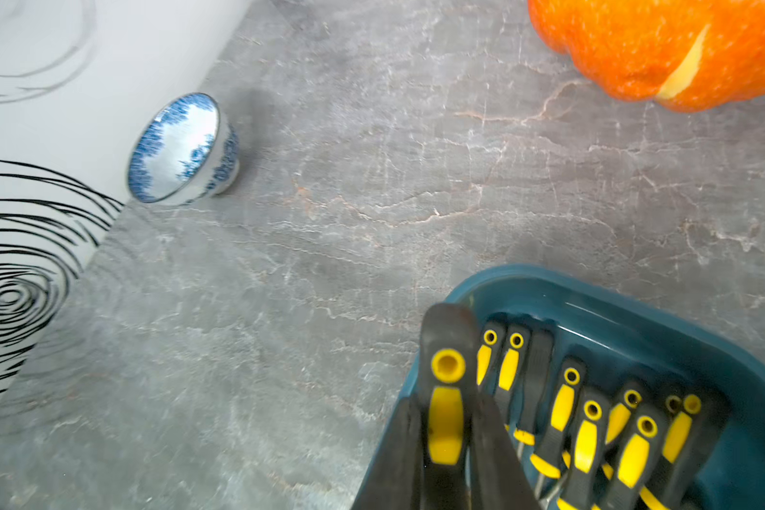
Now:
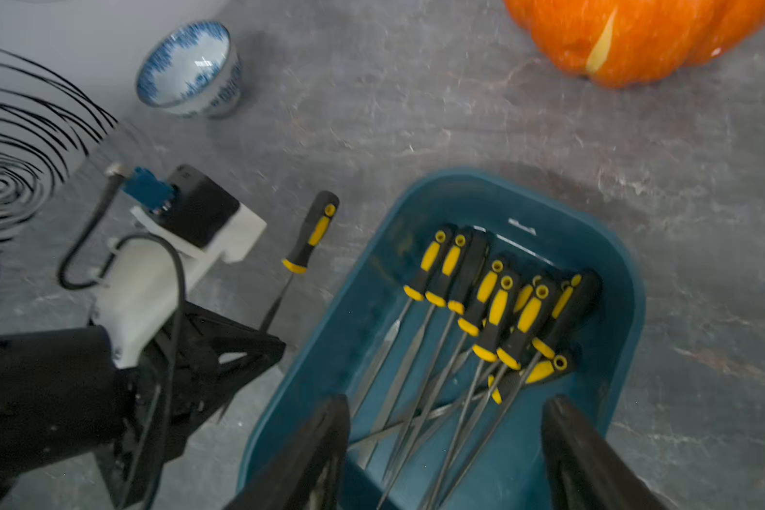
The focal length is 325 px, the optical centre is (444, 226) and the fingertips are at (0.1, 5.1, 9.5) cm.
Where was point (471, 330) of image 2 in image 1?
[550, 472]
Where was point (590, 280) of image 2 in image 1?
[715, 407]
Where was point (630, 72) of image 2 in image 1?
[724, 97]
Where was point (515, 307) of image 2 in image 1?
[607, 438]
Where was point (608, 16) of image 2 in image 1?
[697, 33]
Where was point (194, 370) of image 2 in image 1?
out of view
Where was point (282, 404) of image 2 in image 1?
out of view
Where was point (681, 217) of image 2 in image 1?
out of view
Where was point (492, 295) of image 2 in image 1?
[572, 422]
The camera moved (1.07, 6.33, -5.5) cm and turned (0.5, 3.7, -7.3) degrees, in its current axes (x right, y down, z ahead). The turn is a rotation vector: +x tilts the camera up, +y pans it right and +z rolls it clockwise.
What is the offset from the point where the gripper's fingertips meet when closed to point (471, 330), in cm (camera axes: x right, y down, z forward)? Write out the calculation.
In image 1: (550, 472)
Lens distortion: small
Without the rotation = (550, 472) rotated by (-0.5, -3.7, 7.3) degrees = (496, 483)
Disparity in y = 483 - 330 = 153 px
Pixels from centre = 483 - 226 = 257 px
Depth = (focal length * move down - pixels from centre * move ahead) / disparity = (325 * 6.33 - 257 * (-5.5)) / 153 = (2057.25 - (-1413.5)) / 153 = 3470.75 / 153 = 22.7 cm
Right of the camera ≈ 1.9 cm
Down from the camera ≈ 6.8 cm
Offset = (right, down, depth) - fingertips = (1.9, 6.8, 22.7) - (0.1, 5.1, 9.5) = (1.8, 1.7, 13.2) cm
Between the fingers? no
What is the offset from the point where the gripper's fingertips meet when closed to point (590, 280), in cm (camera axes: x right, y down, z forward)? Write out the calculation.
In image 1: (715, 407)
Lens distortion: small
Without the rotation = (715, 407) rotated by (-0.5, -3.7, 7.3) degrees = (659, 432)
Disparity in y = 432 - 280 = 152 px
Pixels from centre = 432 - 226 = 206 px
Depth = (focal length * move down - pixels from centre * move ahead) / disparity = (325 * 6.33 - 206 * (-5.5)) / 152 = (2057.25 - (-1133)) / 152 = 3190.25 / 152 = 21.0 cm
Right of the camera ≈ 9.5 cm
Down from the camera ≈ 3.3 cm
Offset = (right, down, depth) - fingertips = (9.5, 3.3, 21.0) - (0.1, 5.1, 9.5) = (9.4, -1.8, 11.5) cm
Between the fingers? no
